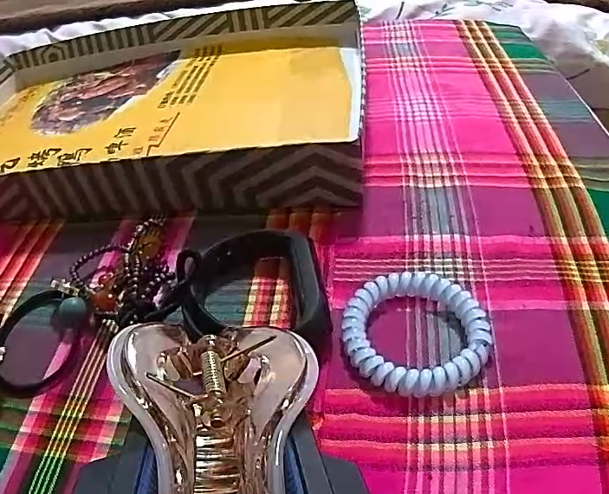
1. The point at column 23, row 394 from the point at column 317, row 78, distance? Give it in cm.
27.5
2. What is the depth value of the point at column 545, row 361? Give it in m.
0.175
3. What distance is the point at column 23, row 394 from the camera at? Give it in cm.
18.2
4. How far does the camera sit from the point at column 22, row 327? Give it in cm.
21.0
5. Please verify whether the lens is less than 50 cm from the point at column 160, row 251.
yep
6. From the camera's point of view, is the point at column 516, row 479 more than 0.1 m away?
yep
